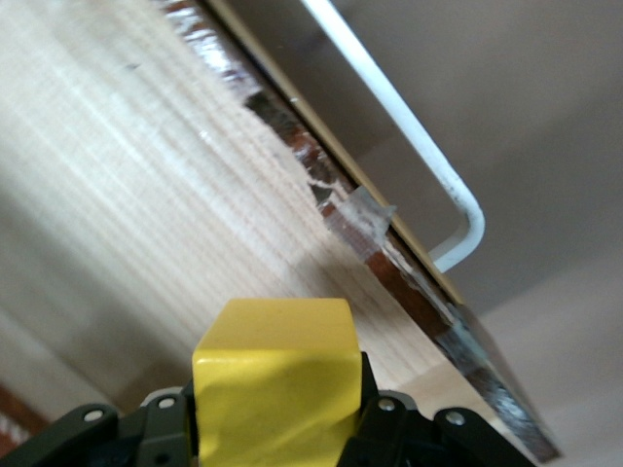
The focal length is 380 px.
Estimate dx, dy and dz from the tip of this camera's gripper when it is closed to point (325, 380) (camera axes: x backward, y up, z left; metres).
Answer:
(0.050, 0.015, -0.014)

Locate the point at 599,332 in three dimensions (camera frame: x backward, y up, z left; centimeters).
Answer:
(-32.1, -8.4, -24.6)

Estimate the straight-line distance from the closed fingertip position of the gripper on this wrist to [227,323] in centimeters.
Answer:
4.5

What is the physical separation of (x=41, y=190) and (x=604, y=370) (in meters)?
0.461

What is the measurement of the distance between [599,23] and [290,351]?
0.286 meters

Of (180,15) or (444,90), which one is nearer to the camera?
(180,15)

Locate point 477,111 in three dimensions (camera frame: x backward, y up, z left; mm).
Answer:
(-272, 90, -119)

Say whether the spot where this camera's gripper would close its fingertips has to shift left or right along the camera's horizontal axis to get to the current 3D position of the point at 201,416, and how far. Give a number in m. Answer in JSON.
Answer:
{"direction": "left", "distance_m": 0.024}

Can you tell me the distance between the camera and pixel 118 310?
9.87 inches

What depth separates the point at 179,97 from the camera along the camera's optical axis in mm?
185

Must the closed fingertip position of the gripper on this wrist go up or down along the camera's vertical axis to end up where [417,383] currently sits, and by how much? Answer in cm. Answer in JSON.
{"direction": "down", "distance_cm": 3.2}

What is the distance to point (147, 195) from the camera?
212 millimetres

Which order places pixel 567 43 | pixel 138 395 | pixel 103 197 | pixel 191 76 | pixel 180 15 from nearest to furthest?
pixel 180 15
pixel 191 76
pixel 103 197
pixel 567 43
pixel 138 395

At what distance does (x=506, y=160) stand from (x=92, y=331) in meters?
0.324

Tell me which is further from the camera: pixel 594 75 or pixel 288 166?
pixel 594 75

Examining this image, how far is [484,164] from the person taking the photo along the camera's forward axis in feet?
0.935

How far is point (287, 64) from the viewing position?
28.0 centimetres

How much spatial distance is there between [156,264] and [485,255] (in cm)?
25.3

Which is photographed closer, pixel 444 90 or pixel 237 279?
pixel 237 279

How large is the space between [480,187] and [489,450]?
0.235 metres

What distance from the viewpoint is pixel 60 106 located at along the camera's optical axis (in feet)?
0.647

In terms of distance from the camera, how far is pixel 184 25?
14.0 centimetres

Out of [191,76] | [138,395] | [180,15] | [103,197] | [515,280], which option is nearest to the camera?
[180,15]

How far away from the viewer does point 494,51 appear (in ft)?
0.840

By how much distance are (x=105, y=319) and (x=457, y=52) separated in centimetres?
30.5

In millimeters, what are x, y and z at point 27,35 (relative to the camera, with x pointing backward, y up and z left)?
(-185, 99, 142)

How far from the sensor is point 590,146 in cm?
26.8
